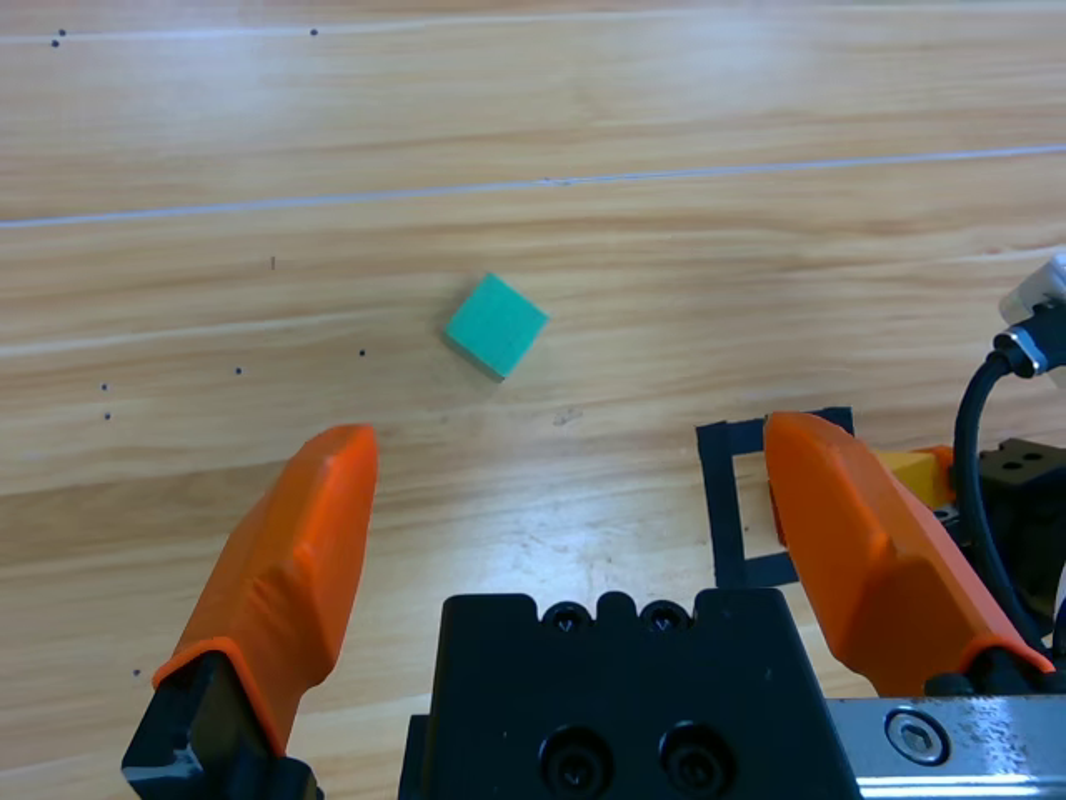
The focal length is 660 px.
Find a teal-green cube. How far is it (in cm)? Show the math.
Location: (497, 325)
Edges: (469, 360), (520, 293)
Size in pixels = √((520 - 469)² + (360 - 293)²) = 84 px
Physical size ≈ 4.4 cm
Depth = focal length × physical size / size in pixels = 660 × 4.4 / 84 = 34.6 cm
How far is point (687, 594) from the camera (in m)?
0.39
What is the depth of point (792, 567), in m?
0.40
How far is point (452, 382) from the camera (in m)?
0.38
